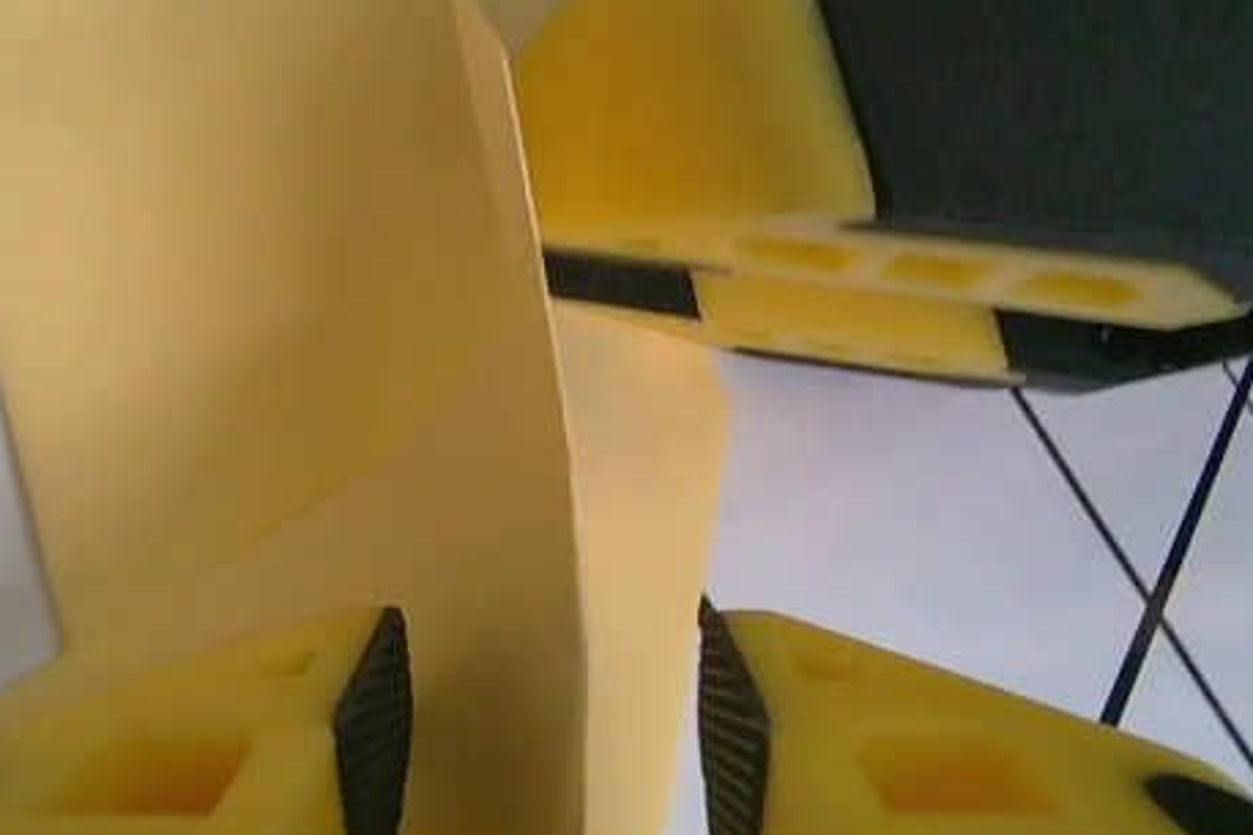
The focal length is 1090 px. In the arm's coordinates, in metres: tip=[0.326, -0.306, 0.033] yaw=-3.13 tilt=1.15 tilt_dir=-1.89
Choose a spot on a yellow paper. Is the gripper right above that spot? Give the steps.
Yellow paper: pixel (212, 58)
Going straight down, the gripper lands at: (486, 680)
Gap right in the image ≈ -0.034 m
Gap up in the image ≈ 0.068 m
Image right, in the arm's axes = (cos(yaw), sin(yaw)) = (cos(-3.13), sin(-3.13)) = (-1.000, -0.012)
Image up, in the arm's axes = (-sin(yaw), cos(yaw)) = (0.012, -1.000)
Move = gap right × image right + gap up × image up = -0.034 × (-1.000, -0.012) + 0.068 × (0.012, -1.000) = (0.035, -0.068) m
New position = tip + move = (0.326, -0.306) + (0.035, -0.068) = (0.361, -0.374) m
Distance to move = √(0.035² + (-0.068)²) = 0.076 m
Lined up (within 0.02 m)? 0.076 ≥ 0.02, so no
